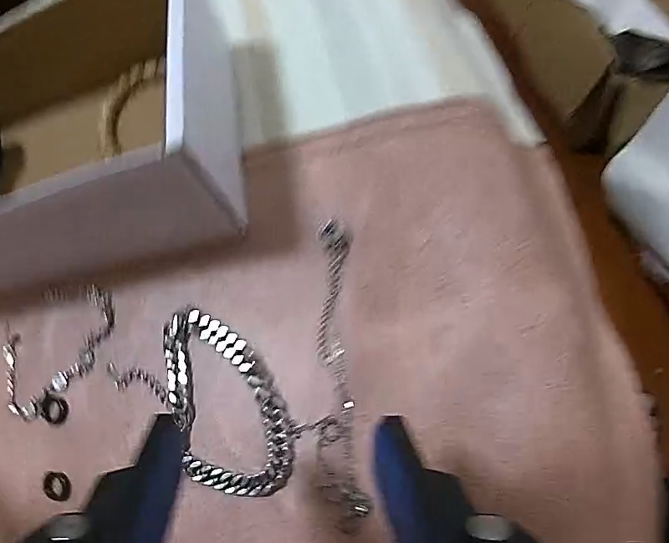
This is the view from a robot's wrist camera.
Prompt: distance from camera to the pink cloth at [448, 271]?
Response: 19.5 centimeters

Prompt: Out of the spot at [395, 289] and the spot at [599, 269], which is closer in?
Response: the spot at [395, 289]

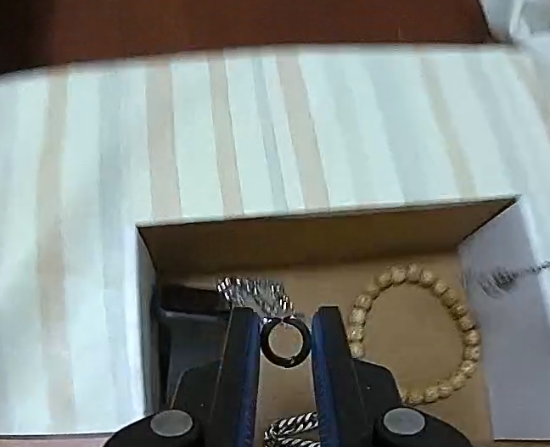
Prompt: distance from camera to the spot at [150, 300]?
Response: 21.4 centimeters

Prompt: Out of the spot at [329, 363] and the spot at [466, 417], which is closer in?
Response: the spot at [329, 363]

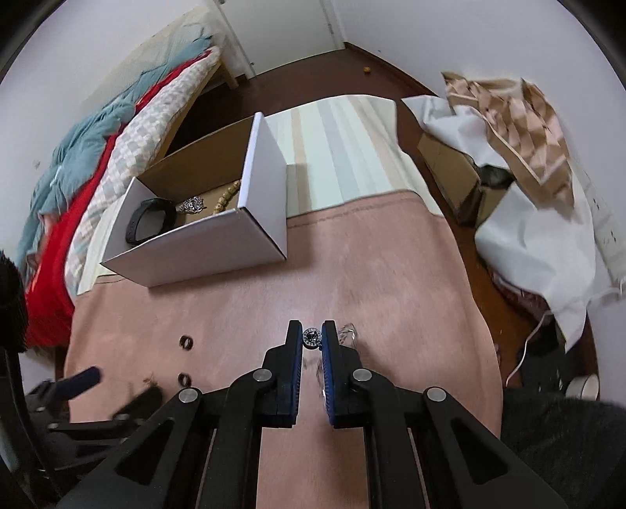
Prompt: distance from camera to the striped sheet at [344, 144]?
Response: 23.4 centimeters

Prompt: Out of the white cardboard box at [219, 243] and the spot at [482, 155], which is closer in?
Response: the white cardboard box at [219, 243]

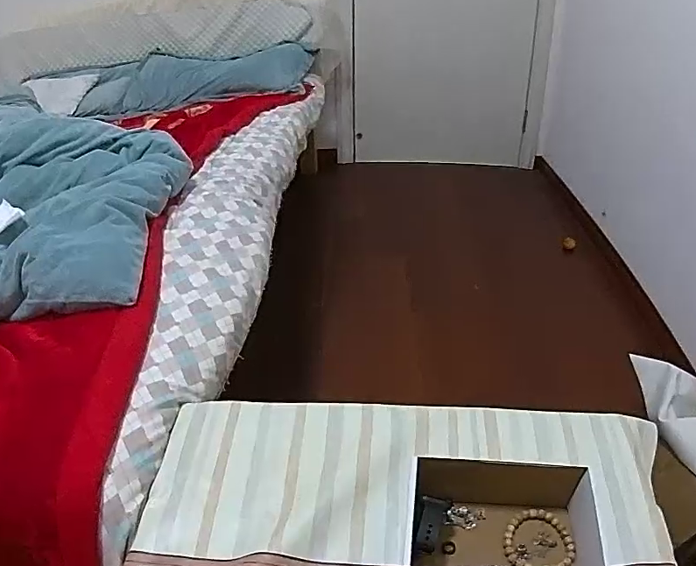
Prompt: distance from camera to the spot at [483, 510]?
Response: 50.1 centimeters

Prompt: Out of the spot at [186, 486] and the spot at [417, 276], which is closer in?
Response: the spot at [186, 486]

